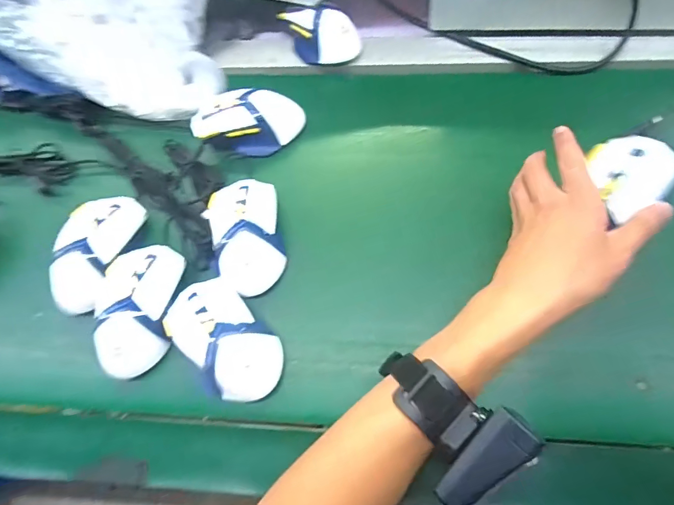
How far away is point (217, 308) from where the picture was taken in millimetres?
366

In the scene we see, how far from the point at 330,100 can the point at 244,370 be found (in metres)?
0.366

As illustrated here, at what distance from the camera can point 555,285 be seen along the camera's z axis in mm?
259

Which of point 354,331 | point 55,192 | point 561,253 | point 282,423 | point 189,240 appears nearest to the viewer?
point 561,253

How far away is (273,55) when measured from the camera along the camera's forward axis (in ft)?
1.756

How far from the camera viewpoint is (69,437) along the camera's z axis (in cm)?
38.4

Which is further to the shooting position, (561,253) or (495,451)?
(561,253)

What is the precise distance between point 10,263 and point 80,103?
201 mm

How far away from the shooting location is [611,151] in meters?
0.324

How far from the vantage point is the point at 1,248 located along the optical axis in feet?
1.567

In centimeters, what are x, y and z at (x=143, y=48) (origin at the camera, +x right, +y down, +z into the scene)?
(-24.0, -25.5, 52.3)

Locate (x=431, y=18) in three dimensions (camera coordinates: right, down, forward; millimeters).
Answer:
(121, -297, 498)

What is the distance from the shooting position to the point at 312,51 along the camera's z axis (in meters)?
0.514

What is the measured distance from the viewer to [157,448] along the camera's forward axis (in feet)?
1.194

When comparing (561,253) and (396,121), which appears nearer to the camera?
(561,253)

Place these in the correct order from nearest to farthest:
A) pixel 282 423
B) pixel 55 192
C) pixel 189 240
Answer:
pixel 282 423, pixel 189 240, pixel 55 192

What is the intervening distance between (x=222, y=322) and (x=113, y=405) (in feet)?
0.485

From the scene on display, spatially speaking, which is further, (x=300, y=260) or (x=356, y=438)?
(x=300, y=260)

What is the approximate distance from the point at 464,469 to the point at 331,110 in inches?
17.83

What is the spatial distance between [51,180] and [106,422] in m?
0.297

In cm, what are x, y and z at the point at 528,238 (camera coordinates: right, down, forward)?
(14.5, -1.1, 28.9)

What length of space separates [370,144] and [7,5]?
1.469 ft

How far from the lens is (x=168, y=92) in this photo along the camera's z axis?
503 mm
